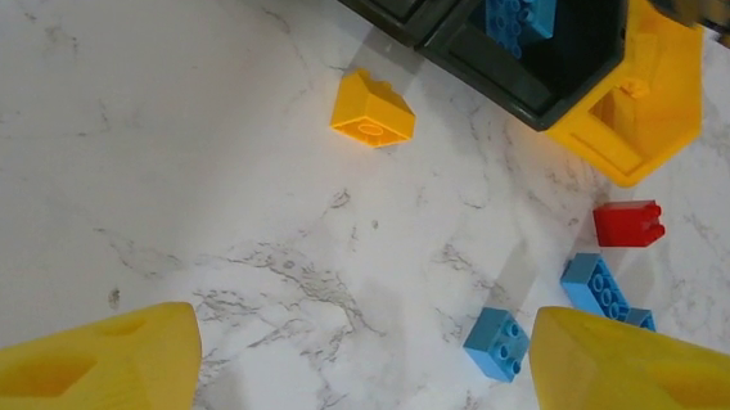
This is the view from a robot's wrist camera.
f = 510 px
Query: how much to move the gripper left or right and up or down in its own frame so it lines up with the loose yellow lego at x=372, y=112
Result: 0.2cm right, 2.2cm down.
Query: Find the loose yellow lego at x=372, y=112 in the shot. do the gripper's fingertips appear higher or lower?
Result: Lower.
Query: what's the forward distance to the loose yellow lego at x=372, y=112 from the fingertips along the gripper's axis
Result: 15.9cm.
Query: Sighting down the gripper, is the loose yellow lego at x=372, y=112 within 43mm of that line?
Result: Yes.
